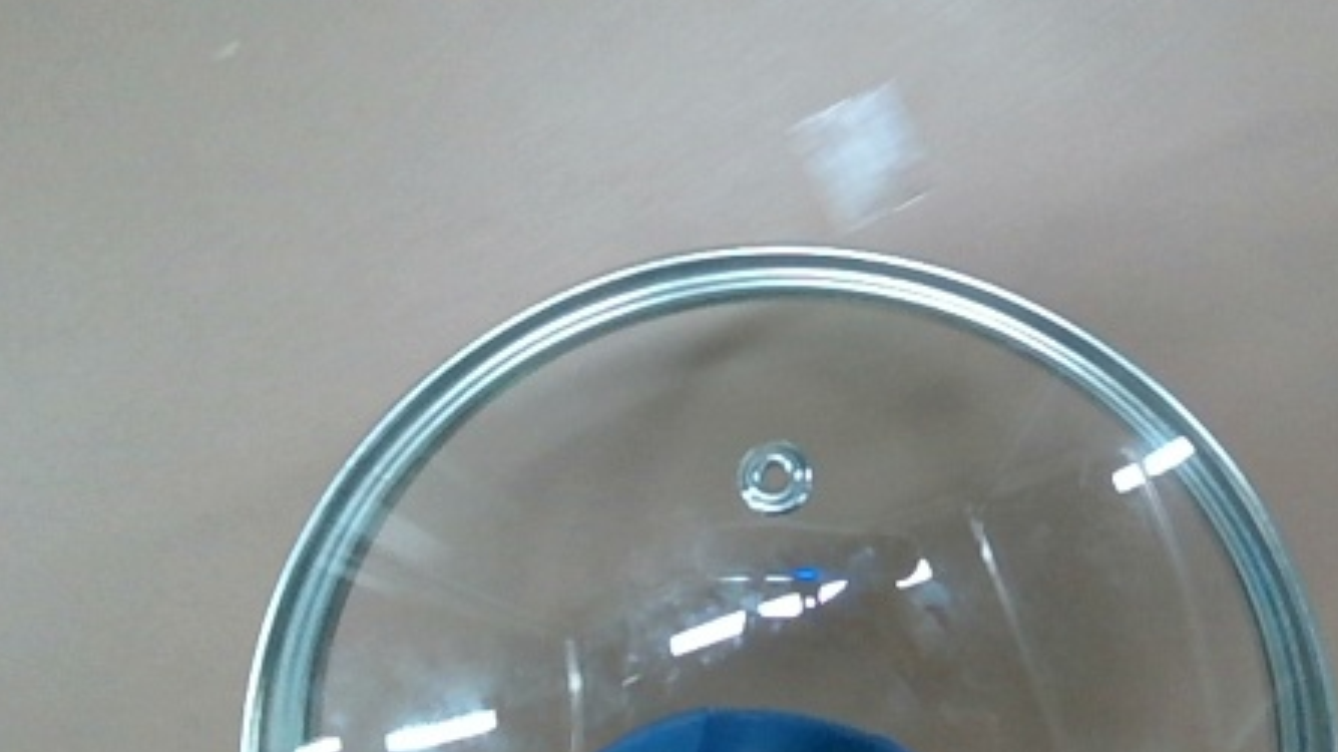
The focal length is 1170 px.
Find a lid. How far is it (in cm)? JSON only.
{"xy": [858, 491], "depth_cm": 27.9}
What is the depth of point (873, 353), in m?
0.28
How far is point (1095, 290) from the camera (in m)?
0.29
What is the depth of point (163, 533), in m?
0.30
